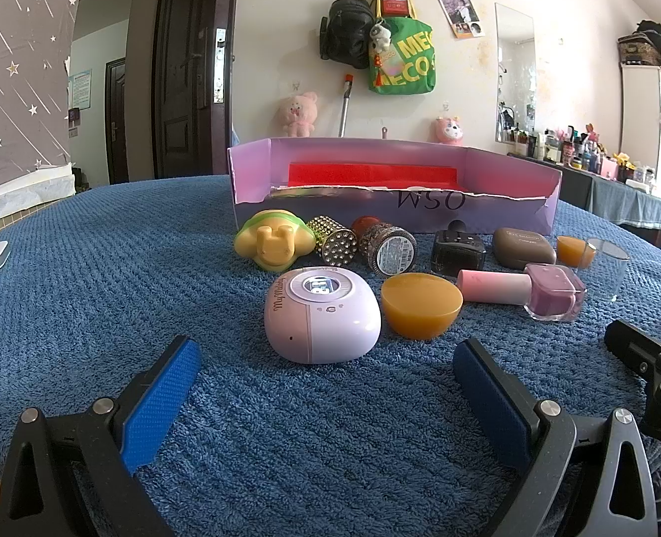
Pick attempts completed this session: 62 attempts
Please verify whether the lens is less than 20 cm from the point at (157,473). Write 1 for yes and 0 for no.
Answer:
1
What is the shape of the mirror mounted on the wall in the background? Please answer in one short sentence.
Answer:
The mirror is a tall, upright rectangle.
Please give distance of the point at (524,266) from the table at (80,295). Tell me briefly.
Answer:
~27.9 cm
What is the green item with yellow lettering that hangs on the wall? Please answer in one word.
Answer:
Bag
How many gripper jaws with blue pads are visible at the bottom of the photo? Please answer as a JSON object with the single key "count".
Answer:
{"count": 2}
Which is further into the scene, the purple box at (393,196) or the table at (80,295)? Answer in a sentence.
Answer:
The purple box is the more distant one.
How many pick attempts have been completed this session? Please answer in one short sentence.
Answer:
A total of 62 pick attempts have been completed this session.
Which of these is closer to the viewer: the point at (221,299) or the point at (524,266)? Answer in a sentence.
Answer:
It's the point at (221,299).
